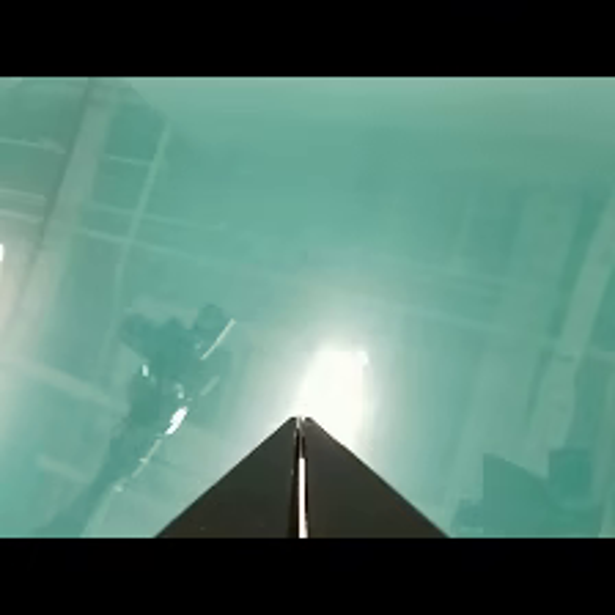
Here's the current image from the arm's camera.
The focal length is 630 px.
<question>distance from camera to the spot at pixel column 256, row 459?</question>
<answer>13.6 cm or so.</answer>
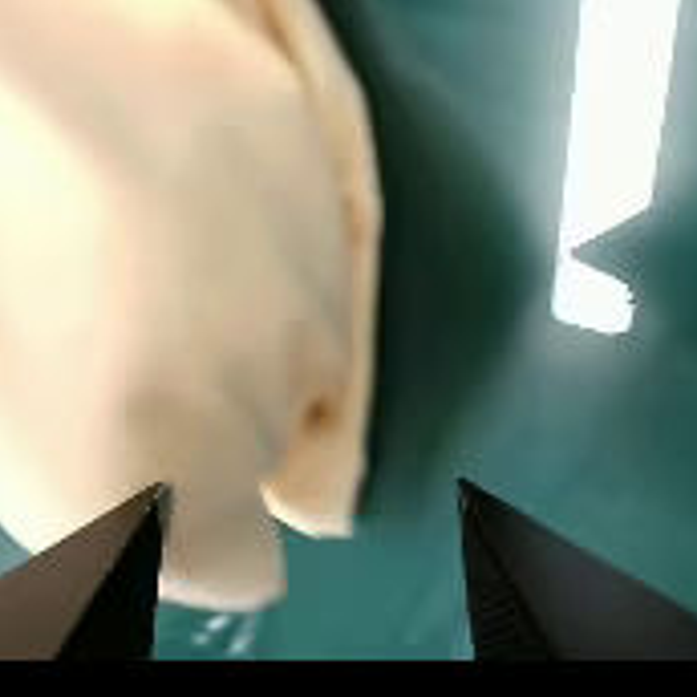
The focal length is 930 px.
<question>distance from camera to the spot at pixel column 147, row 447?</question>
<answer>16.7 cm or so.</answer>
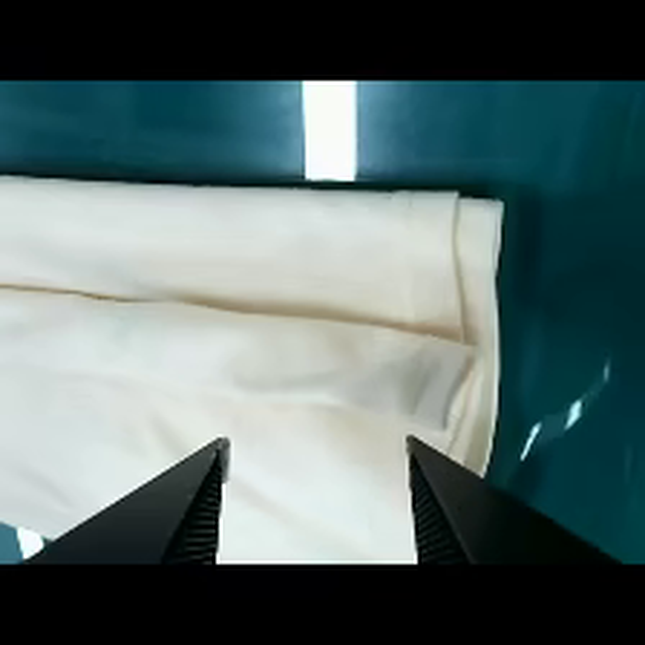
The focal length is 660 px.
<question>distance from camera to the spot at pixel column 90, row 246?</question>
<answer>24.7 cm or so.</answer>
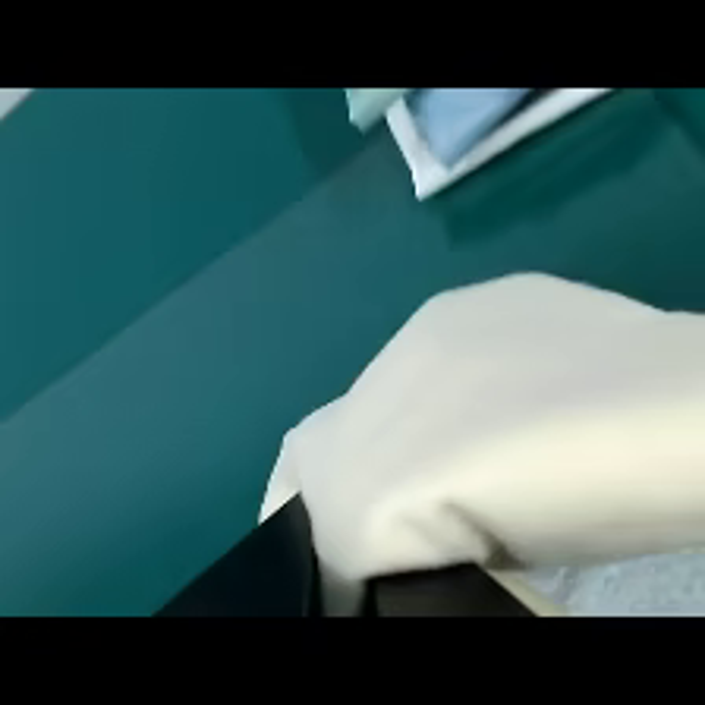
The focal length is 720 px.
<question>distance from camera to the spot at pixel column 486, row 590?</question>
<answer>11.3 cm or so.</answer>
